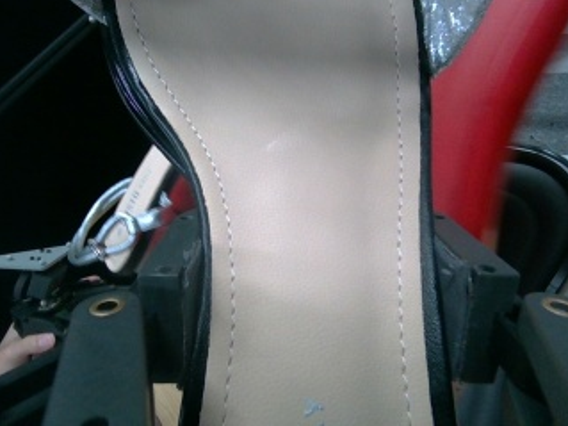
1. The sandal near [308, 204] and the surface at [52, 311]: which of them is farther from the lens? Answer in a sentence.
When the sandal near [308, 204] and the surface at [52, 311] are compared by camera distance, the farther is the surface at [52, 311].
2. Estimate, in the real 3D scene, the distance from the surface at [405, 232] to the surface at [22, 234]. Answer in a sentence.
The real-world distance between the surface at [405, 232] and the surface at [22, 234] is approximately 137.3 cm.
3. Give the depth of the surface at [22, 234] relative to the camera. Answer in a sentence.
The camera depth at the surface at [22, 234] is 117.2 cm.
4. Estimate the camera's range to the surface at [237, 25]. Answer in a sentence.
The camera is separated from the surface at [237, 25] by 8.6 cm.
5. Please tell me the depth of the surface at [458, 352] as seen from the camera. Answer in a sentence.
In this image, the depth of the surface at [458, 352] is roughly 7.5 cm.
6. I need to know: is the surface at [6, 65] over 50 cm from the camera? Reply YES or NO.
YES
